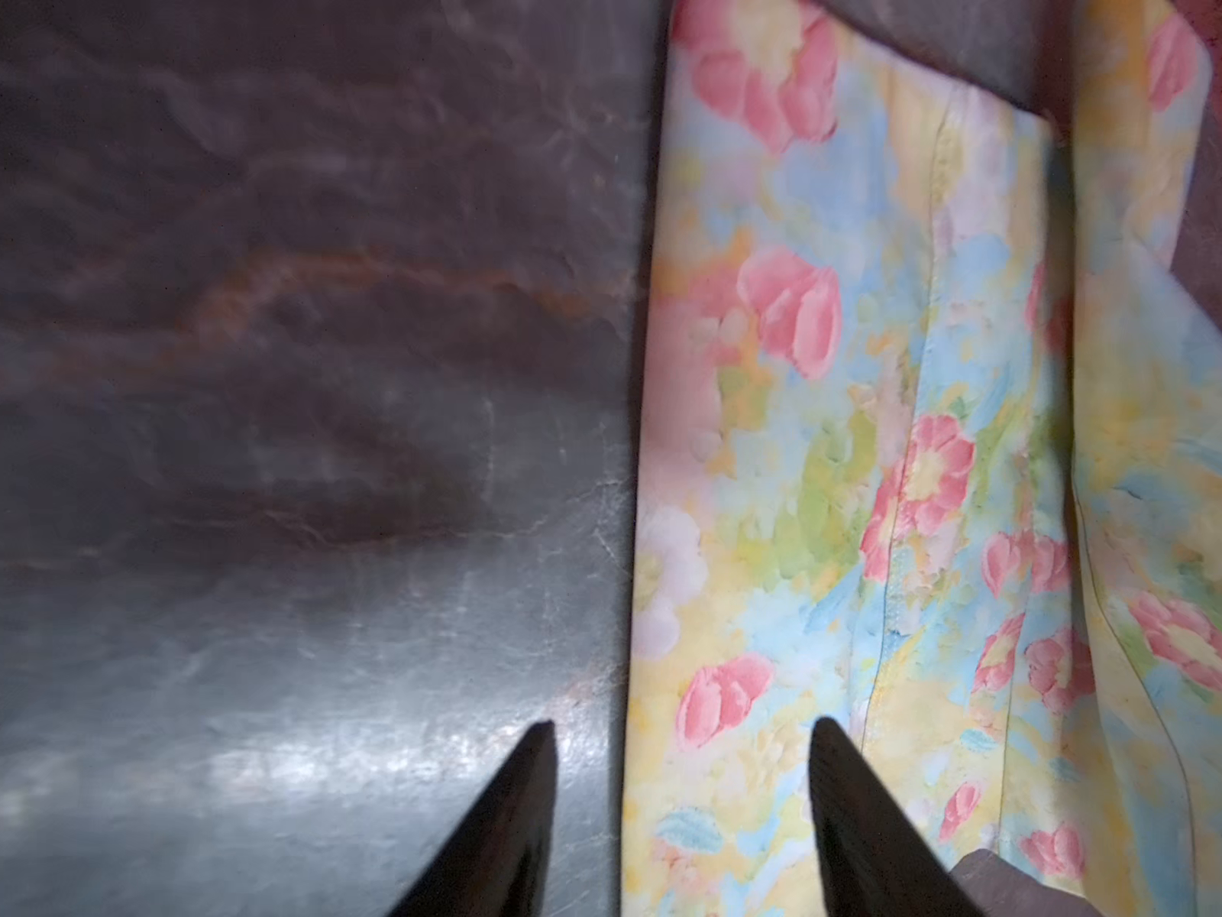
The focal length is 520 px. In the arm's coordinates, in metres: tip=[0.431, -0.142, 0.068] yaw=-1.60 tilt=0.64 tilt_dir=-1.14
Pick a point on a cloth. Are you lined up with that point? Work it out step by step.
Cloth: pixel (1011, 552)
Spot straight below the gripper: (572, 620)
Offset right in the picture ≈ 0.191 m
Offset up in the picture ≈ -0.015 m (measured in the arm's xy plane; from this camera angle, the point appears above the landing spot)
Picture right, in the arm's axes = (cos(yaw), sin(yaw)) = (cos(-1.60), sin(-1.60)) = (-0.029, -1.000)
Picture up, in the arm's axes = (-sin(yaw), cos(yaw)) = (1.000, -0.029)
Move = offset right * picture right + offset up * picture up = 0.191 * (-0.029, -1.000) + (-0.015) * (1.000, -0.029) = (-0.021, -0.191) m
New position = tip + move = (0.431, -0.142) + (-0.021, -0.191) = (0.410, -0.333) m
Distance to move = sqrt((-0.021)^2 + (-0.191)^2) = 0.192 m
Lined up (within 0.02 m)? 0.192 >= 0.02, so no
